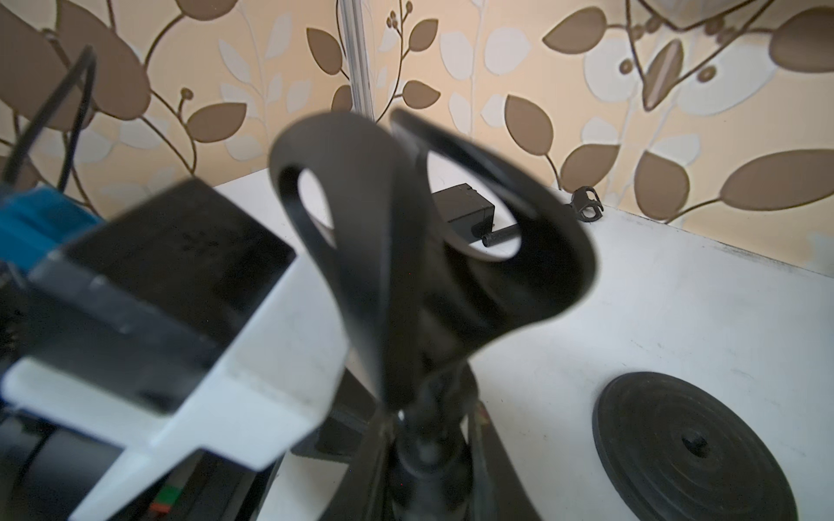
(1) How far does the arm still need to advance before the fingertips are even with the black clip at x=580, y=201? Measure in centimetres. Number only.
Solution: 35.5
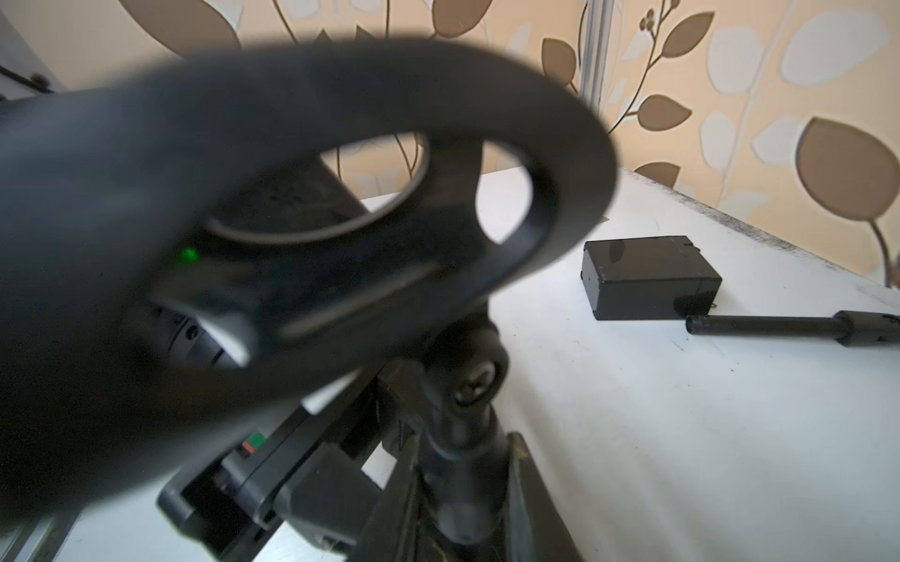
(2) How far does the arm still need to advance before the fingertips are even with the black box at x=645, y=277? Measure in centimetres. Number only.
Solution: 18.8
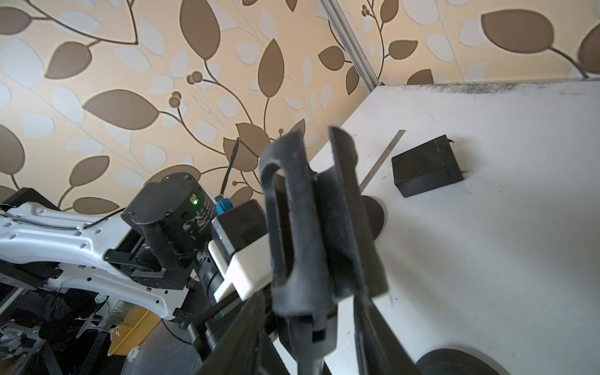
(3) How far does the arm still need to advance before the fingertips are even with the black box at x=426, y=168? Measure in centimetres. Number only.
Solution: 27.1
